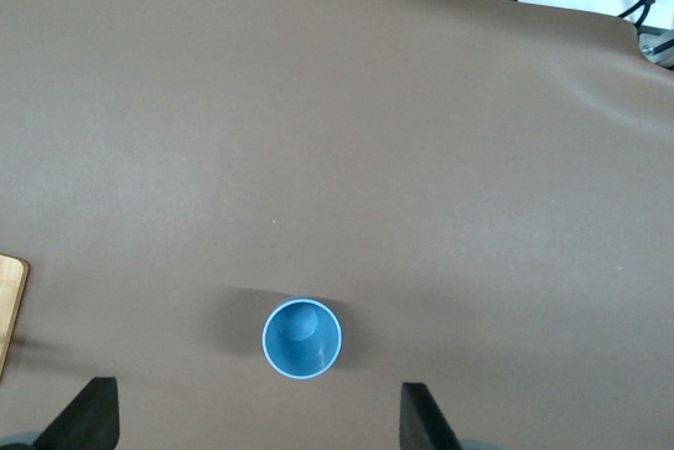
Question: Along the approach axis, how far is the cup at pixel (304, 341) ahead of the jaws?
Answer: 15.6 inches.

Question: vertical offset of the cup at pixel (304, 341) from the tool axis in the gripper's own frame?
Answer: Down 4.3 inches.

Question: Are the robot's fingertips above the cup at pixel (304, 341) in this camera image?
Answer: No.

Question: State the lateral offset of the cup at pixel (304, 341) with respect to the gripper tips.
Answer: Right 1.0 inches.

